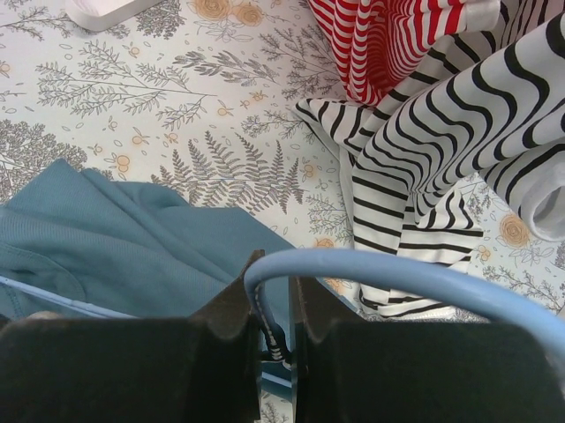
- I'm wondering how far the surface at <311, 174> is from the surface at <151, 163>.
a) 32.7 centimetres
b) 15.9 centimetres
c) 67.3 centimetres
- b) 15.9 centimetres
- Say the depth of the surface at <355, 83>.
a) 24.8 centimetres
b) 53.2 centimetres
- a) 24.8 centimetres
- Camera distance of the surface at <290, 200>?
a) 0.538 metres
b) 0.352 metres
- b) 0.352 metres
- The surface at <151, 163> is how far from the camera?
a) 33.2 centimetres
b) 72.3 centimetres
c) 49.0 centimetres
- a) 33.2 centimetres
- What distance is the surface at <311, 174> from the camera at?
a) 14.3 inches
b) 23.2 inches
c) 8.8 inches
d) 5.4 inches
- a) 14.3 inches
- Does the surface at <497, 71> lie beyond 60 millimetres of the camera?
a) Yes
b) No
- a) Yes
